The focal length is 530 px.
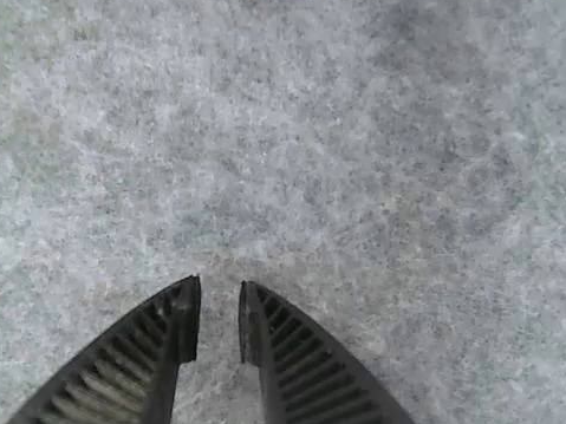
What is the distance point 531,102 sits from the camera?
0.154 meters

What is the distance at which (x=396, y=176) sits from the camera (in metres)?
0.146

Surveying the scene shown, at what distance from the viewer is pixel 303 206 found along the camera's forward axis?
0.142 metres

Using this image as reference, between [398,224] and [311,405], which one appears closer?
[311,405]

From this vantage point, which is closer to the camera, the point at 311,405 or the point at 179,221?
the point at 311,405

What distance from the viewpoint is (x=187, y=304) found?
0.114m

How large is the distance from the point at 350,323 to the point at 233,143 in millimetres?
57

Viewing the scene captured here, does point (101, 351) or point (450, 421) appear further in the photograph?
point (450, 421)

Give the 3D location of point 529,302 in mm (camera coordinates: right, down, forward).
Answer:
(67, 25, 149)

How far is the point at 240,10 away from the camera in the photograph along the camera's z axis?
0.476 feet

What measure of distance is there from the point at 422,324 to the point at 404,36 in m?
0.079

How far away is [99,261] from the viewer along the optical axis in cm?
13.4

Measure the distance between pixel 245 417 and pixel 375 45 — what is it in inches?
4.15

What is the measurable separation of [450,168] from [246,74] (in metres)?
0.061

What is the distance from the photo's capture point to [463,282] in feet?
0.481

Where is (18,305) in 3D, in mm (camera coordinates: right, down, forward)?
(-66, 23, 131)

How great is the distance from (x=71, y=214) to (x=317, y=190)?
0.064 m

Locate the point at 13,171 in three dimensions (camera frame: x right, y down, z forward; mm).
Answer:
(-68, -10, 133)

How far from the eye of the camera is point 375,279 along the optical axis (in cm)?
14.3

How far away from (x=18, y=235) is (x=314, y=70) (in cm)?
8.9

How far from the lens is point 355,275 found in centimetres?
14.2
